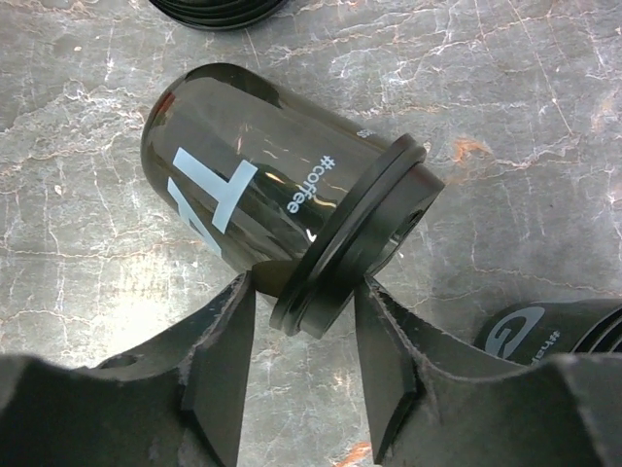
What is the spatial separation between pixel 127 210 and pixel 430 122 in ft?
0.53

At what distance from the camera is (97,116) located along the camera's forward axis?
8.48 inches

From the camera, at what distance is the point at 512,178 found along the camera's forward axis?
0.22 metres

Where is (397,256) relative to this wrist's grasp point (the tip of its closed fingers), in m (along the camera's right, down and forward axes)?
(0.047, -0.006, 0.065)

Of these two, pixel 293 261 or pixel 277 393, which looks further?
pixel 277 393

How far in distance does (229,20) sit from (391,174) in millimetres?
131

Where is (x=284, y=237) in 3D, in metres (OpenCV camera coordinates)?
(-0.008, 0.001, 0.132)

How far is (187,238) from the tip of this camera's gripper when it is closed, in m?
0.09

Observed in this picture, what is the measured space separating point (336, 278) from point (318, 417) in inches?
4.44

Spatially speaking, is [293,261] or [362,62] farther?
[362,62]

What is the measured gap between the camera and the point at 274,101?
5.83 inches

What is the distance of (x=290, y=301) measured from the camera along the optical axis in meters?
0.13

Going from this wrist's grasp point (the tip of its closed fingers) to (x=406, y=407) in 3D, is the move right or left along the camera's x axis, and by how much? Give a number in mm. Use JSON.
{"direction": "right", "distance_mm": 18}

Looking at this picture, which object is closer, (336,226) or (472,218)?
(336,226)

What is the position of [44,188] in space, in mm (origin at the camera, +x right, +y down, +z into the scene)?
(-136, -23, 212)

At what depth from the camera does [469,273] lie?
21.5 centimetres

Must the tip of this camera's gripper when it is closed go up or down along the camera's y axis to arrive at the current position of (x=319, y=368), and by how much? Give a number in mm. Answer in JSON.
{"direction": "down", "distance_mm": 50}

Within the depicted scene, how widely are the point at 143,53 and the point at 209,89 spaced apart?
91mm

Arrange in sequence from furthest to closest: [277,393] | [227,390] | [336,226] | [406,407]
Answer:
1. [277,393]
2. [336,226]
3. [227,390]
4. [406,407]

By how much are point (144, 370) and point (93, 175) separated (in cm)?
17.7

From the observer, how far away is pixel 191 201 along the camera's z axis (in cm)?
15.1

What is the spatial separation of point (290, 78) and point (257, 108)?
8.3 centimetres

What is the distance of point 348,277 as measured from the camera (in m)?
0.13

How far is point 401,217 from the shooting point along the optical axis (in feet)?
0.41

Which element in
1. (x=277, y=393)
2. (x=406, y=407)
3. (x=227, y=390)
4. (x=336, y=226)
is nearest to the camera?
(x=406, y=407)

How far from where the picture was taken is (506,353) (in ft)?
0.53

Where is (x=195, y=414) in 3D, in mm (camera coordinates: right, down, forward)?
(-18, 28, 64)
